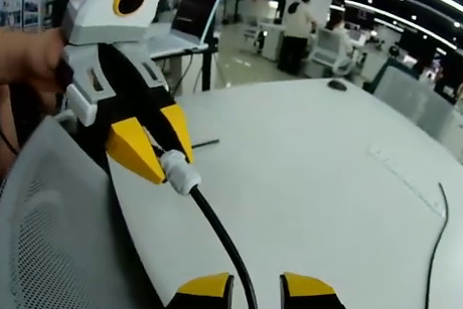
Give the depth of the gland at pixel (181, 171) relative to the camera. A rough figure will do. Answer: 5in.
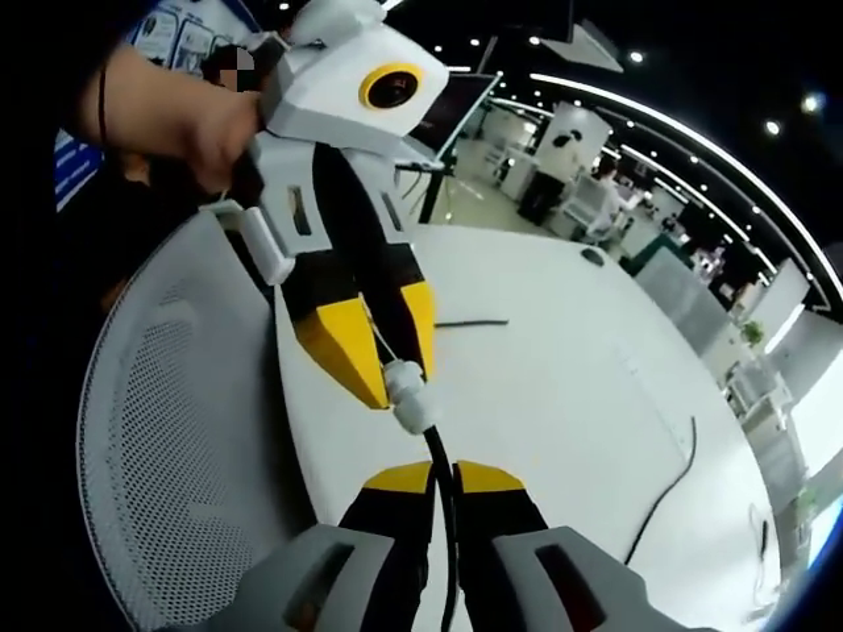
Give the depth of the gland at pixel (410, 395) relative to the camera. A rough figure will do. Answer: 4in.
